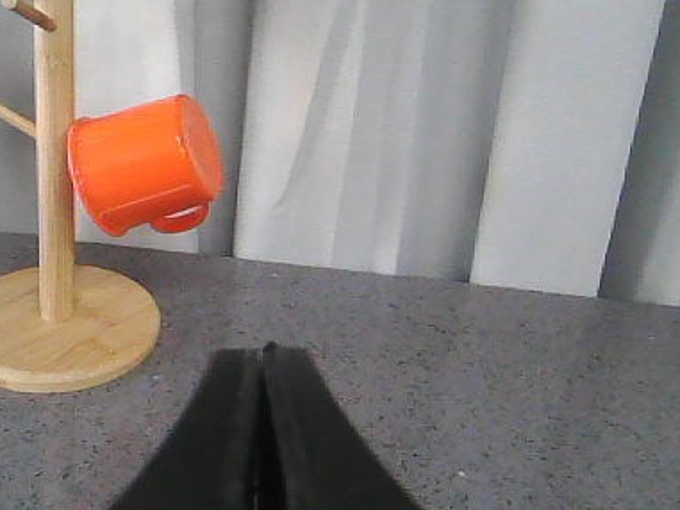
Depth reading at the point at column 75, row 127 in millimetres? Leave out the unit.
Answer:
494
Estimate the distance from the camera to the point at column 557, row 150. (in millimetres) Leave out the unit.
Answer:
632
How far from the camera would you say the point at column 434, row 255 is in millimetres? Leave out the unit.
Answer:
706
What is the distance between the point at column 75, row 127 and the point at column 457, row 444, measured point to point in millimetres? Leave out the unit.
Answer:
287
the point at column 457, row 444 or the point at column 671, row 339 nearer to camera
Answer:
point at column 457, row 444
Tell me how much more distant the point at column 259, row 175 is than the point at column 679, row 494. (in millimetres) Leave out the unit.
Answer:
135
Find the distance between the point at column 671, row 339 and the point at column 259, row 175. (in millimetres) Leave out the unit.
Answer:
317
how far the point at column 434, row 255 from the point at column 679, row 494
(in millimetres) Leave out the unit.
Answer:
255
